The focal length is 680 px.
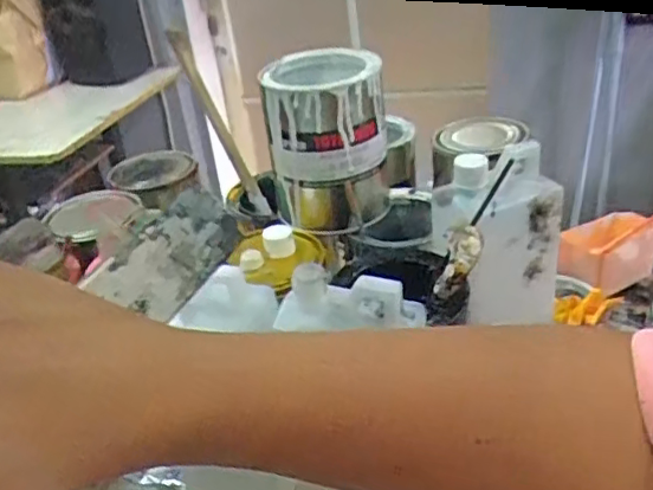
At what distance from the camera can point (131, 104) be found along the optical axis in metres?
1.767

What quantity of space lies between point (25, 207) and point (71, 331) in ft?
5.148

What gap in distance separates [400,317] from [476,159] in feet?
0.518

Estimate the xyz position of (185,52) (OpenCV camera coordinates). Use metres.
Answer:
(-0.436, -0.592, 2.087)

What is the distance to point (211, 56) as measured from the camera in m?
2.137

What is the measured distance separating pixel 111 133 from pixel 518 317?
4.839ft

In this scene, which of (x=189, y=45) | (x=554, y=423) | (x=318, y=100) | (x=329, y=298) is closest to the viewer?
(x=554, y=423)

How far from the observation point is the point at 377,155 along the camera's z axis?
1.954 feet

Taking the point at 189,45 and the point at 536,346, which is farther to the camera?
the point at 189,45

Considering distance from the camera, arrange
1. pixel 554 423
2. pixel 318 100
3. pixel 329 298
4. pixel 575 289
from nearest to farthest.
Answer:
pixel 554 423 < pixel 329 298 < pixel 318 100 < pixel 575 289

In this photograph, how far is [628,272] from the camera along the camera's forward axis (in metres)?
0.766

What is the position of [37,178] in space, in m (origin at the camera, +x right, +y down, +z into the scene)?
(-0.689, -0.159, 1.612)

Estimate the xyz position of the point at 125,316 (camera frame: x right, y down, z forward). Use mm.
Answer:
(-70, 25, 237)

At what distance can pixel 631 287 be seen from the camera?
0.785 metres

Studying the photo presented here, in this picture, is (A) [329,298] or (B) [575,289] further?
(B) [575,289]

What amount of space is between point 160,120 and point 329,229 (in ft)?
5.312

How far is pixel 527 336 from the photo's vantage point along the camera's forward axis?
0.289 m

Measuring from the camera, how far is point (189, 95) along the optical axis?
206.8cm

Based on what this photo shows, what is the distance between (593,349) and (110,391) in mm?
202

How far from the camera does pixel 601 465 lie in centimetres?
27.2

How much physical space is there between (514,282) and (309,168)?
20.2 centimetres

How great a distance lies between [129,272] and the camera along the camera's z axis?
0.941ft

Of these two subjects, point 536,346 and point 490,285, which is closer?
point 536,346
